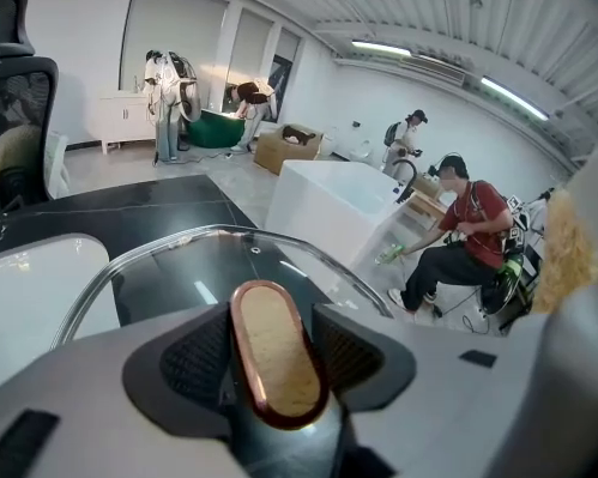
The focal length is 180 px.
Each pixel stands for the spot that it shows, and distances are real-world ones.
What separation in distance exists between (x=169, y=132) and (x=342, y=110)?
4.130m

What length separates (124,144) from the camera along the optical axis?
1.697 meters

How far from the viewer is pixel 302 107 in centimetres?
374.2

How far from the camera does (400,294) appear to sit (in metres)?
1.433

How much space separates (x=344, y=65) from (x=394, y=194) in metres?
4.880

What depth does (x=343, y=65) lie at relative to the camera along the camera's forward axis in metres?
3.375

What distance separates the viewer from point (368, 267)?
159.5 centimetres

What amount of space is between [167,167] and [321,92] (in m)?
4.222

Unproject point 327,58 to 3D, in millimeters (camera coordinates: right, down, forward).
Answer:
(888, -4354, 3174)

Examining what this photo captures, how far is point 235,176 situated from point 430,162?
12.526ft

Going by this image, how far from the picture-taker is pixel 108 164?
4.228 ft

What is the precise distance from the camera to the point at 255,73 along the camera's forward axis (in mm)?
2617

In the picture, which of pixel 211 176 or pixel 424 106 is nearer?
pixel 211 176

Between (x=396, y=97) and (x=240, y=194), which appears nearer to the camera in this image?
(x=240, y=194)

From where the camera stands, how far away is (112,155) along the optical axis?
4.688 feet

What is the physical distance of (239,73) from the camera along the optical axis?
2396mm

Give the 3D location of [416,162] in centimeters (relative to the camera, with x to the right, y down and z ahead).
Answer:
(256.1, -154.9, 339.1)

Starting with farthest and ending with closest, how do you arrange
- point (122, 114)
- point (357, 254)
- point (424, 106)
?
point (424, 106) > point (122, 114) > point (357, 254)

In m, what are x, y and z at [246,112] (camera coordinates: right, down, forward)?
(-0.796, -2.025, 2.369)

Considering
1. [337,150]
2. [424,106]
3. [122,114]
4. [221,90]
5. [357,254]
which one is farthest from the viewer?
[337,150]

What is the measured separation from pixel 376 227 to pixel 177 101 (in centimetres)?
219.6

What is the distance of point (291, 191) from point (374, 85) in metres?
4.248
